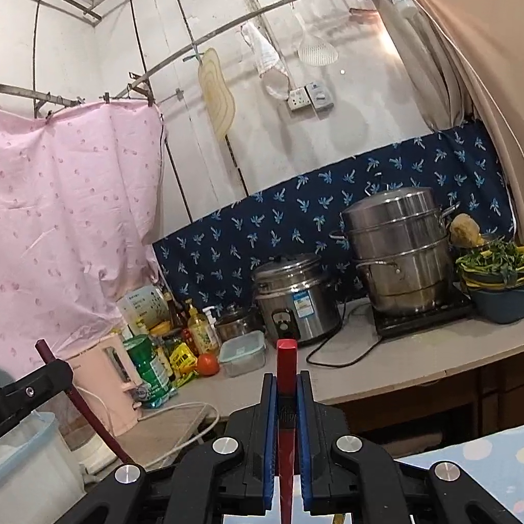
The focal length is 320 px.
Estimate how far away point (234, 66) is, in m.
1.089
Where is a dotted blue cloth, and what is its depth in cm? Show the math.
Position in the image: (207, 260)
Edge pixels: (314, 171), (359, 296)
Apparent size = √((359 - 314)² + (296 - 171)²) = 133 px
Real size ≈ 51.0 cm
Depth = focal length × real size / apparent size = 320 × 51.0 / 133 = 122.7 cm
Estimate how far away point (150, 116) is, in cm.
112.5
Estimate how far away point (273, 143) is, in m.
1.177
